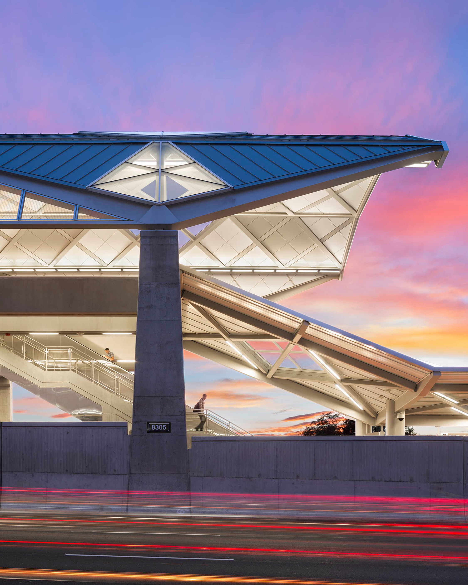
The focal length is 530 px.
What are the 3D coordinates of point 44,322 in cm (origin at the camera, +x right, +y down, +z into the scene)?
(-939, 151, 2644)

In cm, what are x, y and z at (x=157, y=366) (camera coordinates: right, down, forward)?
(-248, 242, 1731)

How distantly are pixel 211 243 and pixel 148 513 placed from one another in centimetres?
2167

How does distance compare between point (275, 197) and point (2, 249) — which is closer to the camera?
point (275, 197)

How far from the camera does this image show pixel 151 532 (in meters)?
11.6

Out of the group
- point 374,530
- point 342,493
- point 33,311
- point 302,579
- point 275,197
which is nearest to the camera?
point 302,579

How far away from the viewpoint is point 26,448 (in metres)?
16.7

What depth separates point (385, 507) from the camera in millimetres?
14680

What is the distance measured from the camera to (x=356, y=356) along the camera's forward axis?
24.2 m

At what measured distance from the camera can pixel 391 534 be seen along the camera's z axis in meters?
12.0

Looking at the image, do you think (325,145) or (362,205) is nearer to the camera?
(325,145)

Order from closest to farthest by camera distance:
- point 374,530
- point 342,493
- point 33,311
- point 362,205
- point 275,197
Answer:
point 374,530 → point 342,493 → point 275,197 → point 33,311 → point 362,205

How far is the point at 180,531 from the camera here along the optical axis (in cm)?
1162

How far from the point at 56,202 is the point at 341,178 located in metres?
10.9

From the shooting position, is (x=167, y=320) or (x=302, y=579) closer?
(x=302, y=579)

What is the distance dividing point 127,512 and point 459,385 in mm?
14609

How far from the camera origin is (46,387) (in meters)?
23.4

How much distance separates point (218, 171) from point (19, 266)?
66.4 ft

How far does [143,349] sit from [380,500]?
27.8ft

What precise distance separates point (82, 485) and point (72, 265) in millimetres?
21930

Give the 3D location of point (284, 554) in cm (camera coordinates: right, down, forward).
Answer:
(87, 456, 926)

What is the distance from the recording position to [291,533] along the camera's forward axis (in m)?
11.8

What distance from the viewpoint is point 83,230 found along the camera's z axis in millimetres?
32500
